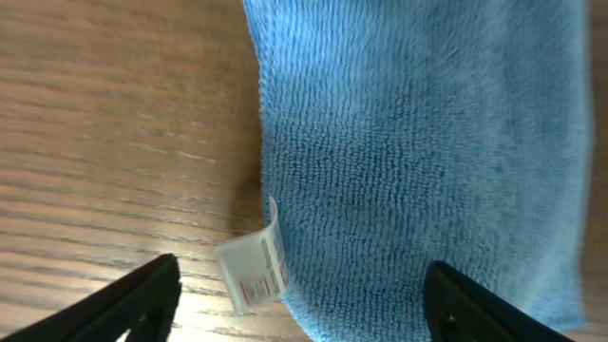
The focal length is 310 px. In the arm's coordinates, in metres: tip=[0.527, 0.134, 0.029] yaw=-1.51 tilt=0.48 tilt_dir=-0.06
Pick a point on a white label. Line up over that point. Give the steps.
White label: pixel (252, 255)
Spot straight below the gripper: (296, 260)
Offset right in the picture ≈ -0.016 m
Offset up in the picture ≈ 0.005 m
Picture right, in the arm's axes = (cos(yaw), sin(yaw)) = (cos(-1.51), sin(-1.51)) = (0.061, -0.998)
Picture up, in the arm's axes = (-sin(yaw), cos(yaw)) = (0.998, 0.061)
Move = offset right * picture right + offset up * picture up = -0.016 * (0.061, -0.998) + 0.005 * (0.998, 0.061) = (0.004, 0.016) m
Goal = tip + move = (0.527, 0.134) + (0.004, 0.016) = (0.531, 0.150) m
Length of the move = sqrt(0.004^2 + 0.016^2) = 0.016 m
Lined up already (within 0.02 m)? 0.016 < 0.02, so yes
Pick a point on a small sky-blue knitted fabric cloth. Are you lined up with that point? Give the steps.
Small sky-blue knitted fabric cloth: pixel (425, 91)
Spot straight below the gripper: (296, 260)
Offset right in the picture ≈ 0.053 m
Offset up in the picture ≈ 0.069 m
Picture right, in the arm's axes = (cos(yaw), sin(yaw)) = (cos(-1.51), sin(-1.51)) = (0.061, -0.998)
Picture up, in the arm's axes = (-sin(yaw), cos(yaw)) = (0.998, 0.061)
Move = offset right * picture right + offset up * picture up = 0.053 * (0.061, -0.998) + 0.069 * (0.998, 0.061) = (0.072, -0.049) m
Goal = tip + move = (0.527, 0.134) + (0.072, -0.049) = (0.599, 0.085) m
Length of the move = sqrt(0.072^2 + (-0.049)^2) = 0.087 m
Lined up (within 0.02 m)? 0.087 >= 0.02, so no
